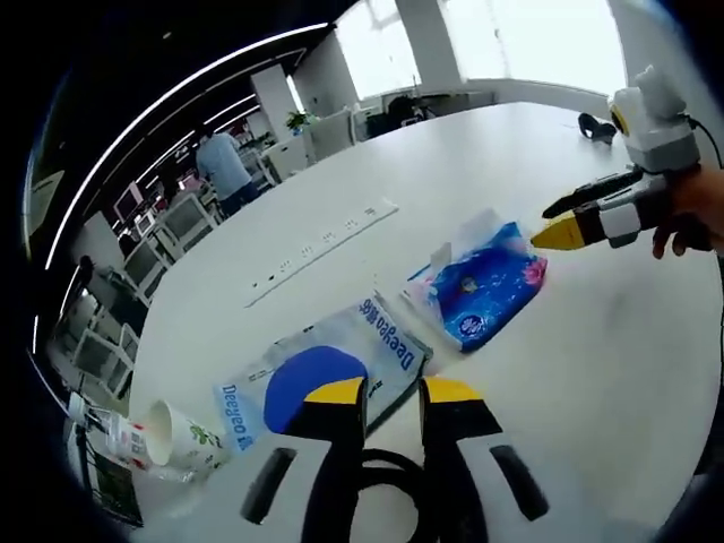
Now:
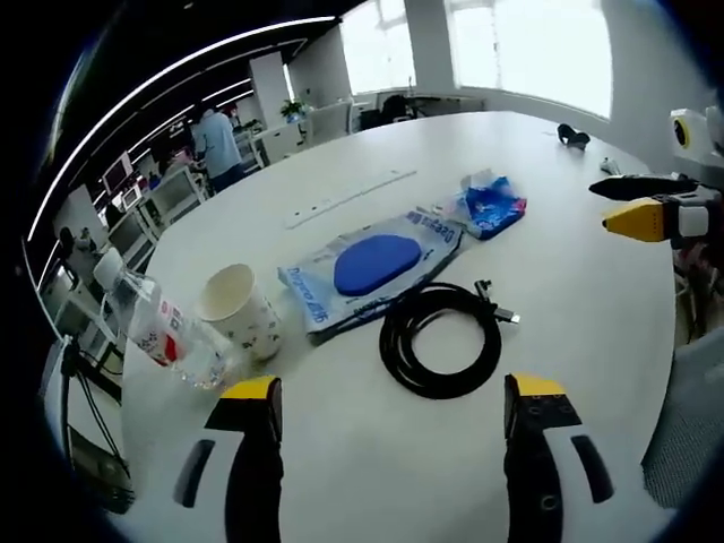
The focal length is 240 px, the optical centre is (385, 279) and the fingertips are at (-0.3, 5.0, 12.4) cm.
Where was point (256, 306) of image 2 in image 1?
[182, 453]
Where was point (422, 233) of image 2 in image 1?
[375, 346]
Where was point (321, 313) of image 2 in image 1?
[252, 452]
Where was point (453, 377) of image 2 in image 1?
out of view
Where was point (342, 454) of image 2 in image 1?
out of view
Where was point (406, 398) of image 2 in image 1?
out of view
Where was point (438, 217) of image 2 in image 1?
[399, 319]
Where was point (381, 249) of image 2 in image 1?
[319, 372]
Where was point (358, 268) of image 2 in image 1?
[288, 400]
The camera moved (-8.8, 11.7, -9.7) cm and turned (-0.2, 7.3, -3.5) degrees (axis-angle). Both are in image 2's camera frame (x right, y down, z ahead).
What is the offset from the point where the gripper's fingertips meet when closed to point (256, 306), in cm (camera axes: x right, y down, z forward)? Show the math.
In image 1: (182, 453)
Lens distortion: too large to triangulate
Estimated depth ≈ 17.7 cm
Right of the camera ≈ -10.6 cm
Down from the camera ≈ 2.2 cm
From the fingertips = (right, down, depth) - fingertips = (-10.6, 2.2, 17.7) - (-0.3, 5.0, 12.4) = (-10.3, -2.8, 5.3) cm
Between the fingers? no
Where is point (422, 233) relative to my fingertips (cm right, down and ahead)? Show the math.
In image 1: (375, 346)
Lens distortion: small
Without the rotation = (375, 346) rotated by (0.2, -7.3, 3.5) degrees = (340, 344)
Shift in y = 344 - 233 = 111 px
Pixels from centre = 344 - 279 = 65 px
Depth = (focal length · move down - pixels from centre · move ahead) / shift = (240 · 11.7 - 65 · (-9.7)) / 111 = (2808 - (-630.5)) / 111 = 3438.5 / 111 = 31.0 cm
Right of the camera = (x - centre x) · depth / focal length = (422 - 385) · 31.0 / 240 = 4.8 cm
Down from the camera = (y - centre y) · depth / focal length = (233 - 279) · 31.0 / 240 = -5.9 cm
From the fingertips = (right, down, depth) - fingertips = (4.8, -5.9, 31.0) - (-0.3, 5.0, 12.4) = (5.1, -10.9, 18.6) cm
Between the fingers? no
